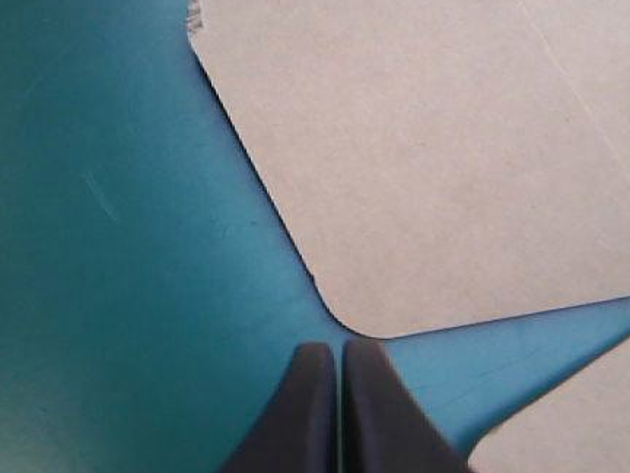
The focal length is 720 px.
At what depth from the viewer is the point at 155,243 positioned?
0.713 feet

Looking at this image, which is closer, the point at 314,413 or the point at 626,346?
the point at 314,413

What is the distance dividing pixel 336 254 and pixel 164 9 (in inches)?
3.85

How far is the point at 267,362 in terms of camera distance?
0.690 feet

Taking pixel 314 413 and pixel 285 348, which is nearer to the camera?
pixel 314 413

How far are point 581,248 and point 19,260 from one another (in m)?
0.167

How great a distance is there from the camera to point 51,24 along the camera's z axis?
0.759ft

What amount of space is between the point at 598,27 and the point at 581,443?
0.130 meters

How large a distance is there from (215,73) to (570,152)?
0.376 ft

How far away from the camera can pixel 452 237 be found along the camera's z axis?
0.714 feet

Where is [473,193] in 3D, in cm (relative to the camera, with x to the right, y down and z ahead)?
(4.9, -1.3, 22.0)

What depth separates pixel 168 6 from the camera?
0.233 metres

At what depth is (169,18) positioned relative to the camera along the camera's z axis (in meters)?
0.232

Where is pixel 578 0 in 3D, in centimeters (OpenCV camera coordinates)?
(8.6, -7.8, 23.3)

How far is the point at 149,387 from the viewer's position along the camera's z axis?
0.209 m

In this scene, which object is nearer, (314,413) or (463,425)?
(314,413)

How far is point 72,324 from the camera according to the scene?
8.35 inches

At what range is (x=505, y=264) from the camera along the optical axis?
0.708 ft

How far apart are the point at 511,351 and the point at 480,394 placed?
0.016 metres

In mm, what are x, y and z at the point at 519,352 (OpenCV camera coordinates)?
(60, 34, 211)

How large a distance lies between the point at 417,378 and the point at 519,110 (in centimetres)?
9.0
